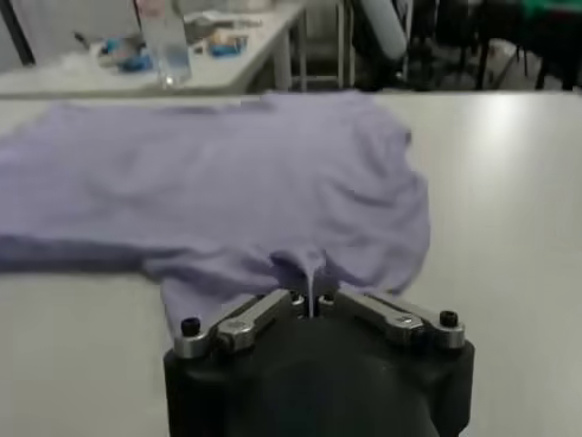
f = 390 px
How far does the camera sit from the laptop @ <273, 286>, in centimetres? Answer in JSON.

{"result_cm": null}

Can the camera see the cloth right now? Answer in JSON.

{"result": true}

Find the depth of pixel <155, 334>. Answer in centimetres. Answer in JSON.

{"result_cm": 25.3}

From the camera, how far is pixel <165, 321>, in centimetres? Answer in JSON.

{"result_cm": 26.2}

